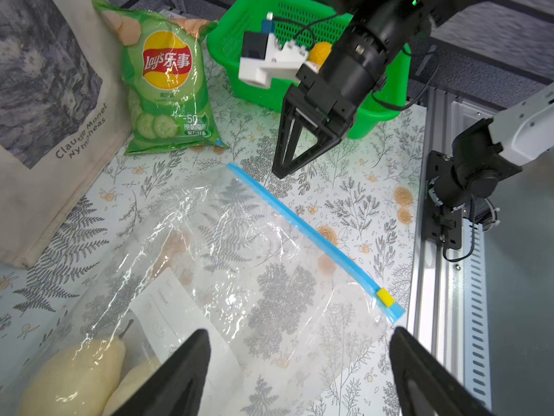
Question: Report the depth value at point (180, 49). Give it in cm. Round it. Say it as you would aloud.
Answer: thirty-six centimetres

Question: How far away does point (394, 345) sit from the point where this was shot (cm)? Round it. Say it as you would aloud.
Answer: nine centimetres

Question: Point (341, 148) vs point (150, 288): is the first one nearer the camera? Yes or no?
Answer: no

Question: Give me the range from the camera to point (127, 110). Give it in cm. Round it. Say it as you would aloud.
Answer: forty-three centimetres

Question: Assess if point (273, 63) is at a larger distance from the camera than point (134, 97). Yes or no?
Answer: no

Question: So how far is point (273, 63) from point (341, 148) (cm)? Round it. Say it as you would aloud.
Answer: twenty-six centimetres

